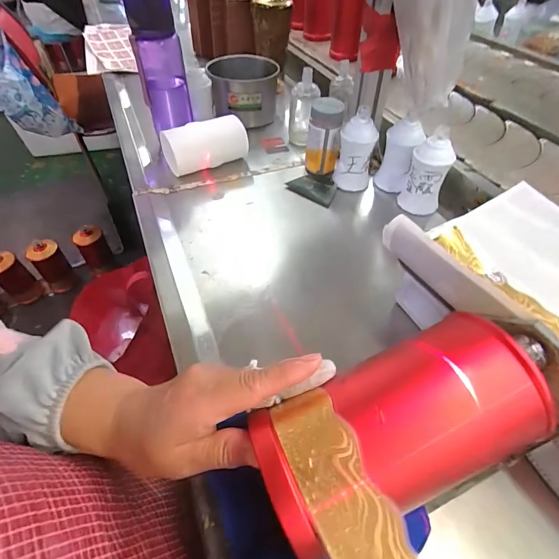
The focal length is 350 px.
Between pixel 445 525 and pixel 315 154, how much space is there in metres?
0.50

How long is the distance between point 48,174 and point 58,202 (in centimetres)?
34.8

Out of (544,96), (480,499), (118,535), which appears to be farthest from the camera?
(544,96)

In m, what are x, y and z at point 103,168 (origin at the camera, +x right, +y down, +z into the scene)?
(-0.966, -0.609, 1.914)

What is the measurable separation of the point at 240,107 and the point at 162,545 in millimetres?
660

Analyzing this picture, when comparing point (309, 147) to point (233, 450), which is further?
point (309, 147)

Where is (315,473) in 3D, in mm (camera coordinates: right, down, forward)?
(19, 101, 182)

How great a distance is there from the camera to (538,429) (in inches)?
8.03

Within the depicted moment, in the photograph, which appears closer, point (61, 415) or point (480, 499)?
point (61, 415)

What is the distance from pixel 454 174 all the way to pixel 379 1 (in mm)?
256

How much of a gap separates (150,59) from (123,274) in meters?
0.47

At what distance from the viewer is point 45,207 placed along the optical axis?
1.66m

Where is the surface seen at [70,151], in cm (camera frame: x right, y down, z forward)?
(-112.5, -69.2, 188.0)

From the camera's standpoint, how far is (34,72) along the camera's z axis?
1128 millimetres

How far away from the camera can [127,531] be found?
23.1 centimetres

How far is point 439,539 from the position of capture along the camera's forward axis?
0.26 metres

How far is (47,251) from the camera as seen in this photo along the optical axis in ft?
3.50

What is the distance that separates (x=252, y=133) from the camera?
68.9 centimetres

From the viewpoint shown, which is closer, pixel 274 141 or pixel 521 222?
pixel 521 222

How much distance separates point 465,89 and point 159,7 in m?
0.58

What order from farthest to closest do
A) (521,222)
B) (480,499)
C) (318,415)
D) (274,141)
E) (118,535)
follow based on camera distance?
1. (274,141)
2. (521,222)
3. (480,499)
4. (118,535)
5. (318,415)

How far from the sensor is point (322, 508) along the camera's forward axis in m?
0.18

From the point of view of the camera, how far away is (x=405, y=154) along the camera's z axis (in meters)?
0.51
